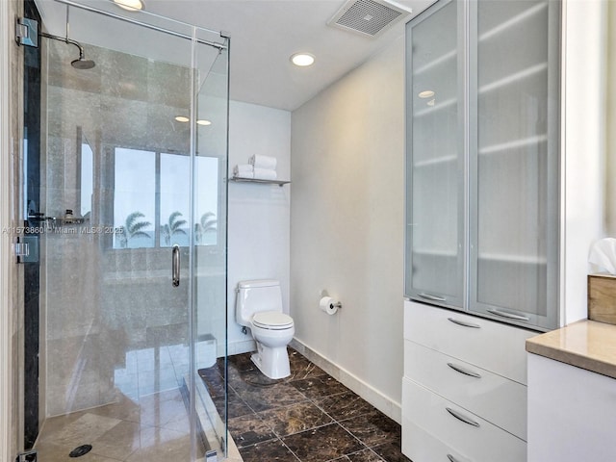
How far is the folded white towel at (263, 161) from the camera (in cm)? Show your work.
Edges: (250, 160), (277, 163)
Physical size ≈ 27.0 cm
Size in pixels = √((277 − 250)² + (163 − 160)²) = 27 px
Focal length ≈ 330 px
Distance = focal length × physical size ÷ size in pixels = 330 × 27.0 ÷ 27 = 330.0 cm
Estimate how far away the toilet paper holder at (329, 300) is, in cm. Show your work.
Edges: (320, 292), (341, 308)
Physical size ≈ 21.4 cm
Size in pixels = √((341 − 320)² + (308 − 292)²) = 26 px
Distance = focal length × physical size ÷ size in pixels = 330 × 21.4 ÷ 26 = 271.6 cm
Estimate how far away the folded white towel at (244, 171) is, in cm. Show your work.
Edges: (233, 171), (253, 171)
Physical size ≈ 19.8 cm
Size in pixels = 253 − 233 = 20 px
Distance = focal length × physical size ÷ size in pixels = 330 × 19.8 ÷ 20 = 326.7 cm
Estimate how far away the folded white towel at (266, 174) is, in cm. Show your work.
Edges: (253, 172), (277, 175)
Physical size ≈ 23.6 cm
Size in pixels = √((277 − 253)² + (175 − 172)²) = 24 px
Distance = focal length × physical size ÷ size in pixels = 330 × 23.6 ÷ 24 = 324.5 cm
